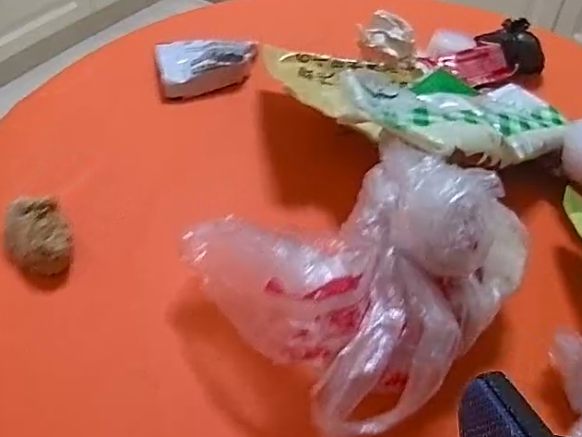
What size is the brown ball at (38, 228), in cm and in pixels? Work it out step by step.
Real size ≈ 3.8 cm
Edge pixels: (38, 197), (38, 274)
Apparent size = 274 − 197 = 77 px
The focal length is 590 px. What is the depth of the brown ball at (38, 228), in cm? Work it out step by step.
Distance from the camera = focal length × real size ÷ apparent size = 590 × 3.8 ÷ 77 = 29.1 cm
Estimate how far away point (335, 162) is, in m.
0.349
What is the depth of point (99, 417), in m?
0.232
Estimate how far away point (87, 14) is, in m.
1.721
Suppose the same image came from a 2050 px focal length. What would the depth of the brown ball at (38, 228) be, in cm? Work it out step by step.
Distance from the camera = focal length × real size ÷ apparent size = 2050 × 3.8 ÷ 77 = 101.2 cm
